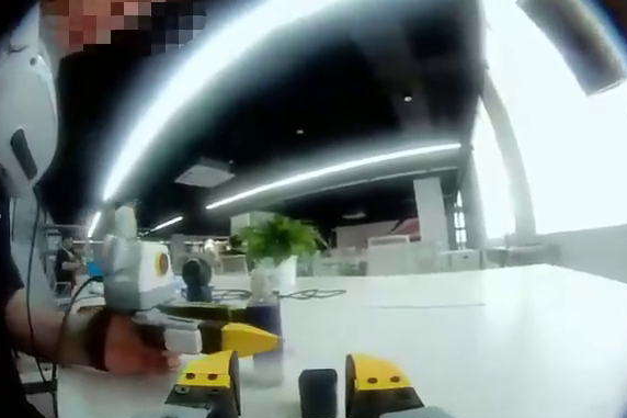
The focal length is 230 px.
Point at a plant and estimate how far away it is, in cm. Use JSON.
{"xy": [280, 237], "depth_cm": 95.0}
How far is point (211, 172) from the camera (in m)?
3.755
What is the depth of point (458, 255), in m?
2.414
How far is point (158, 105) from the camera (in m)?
2.019
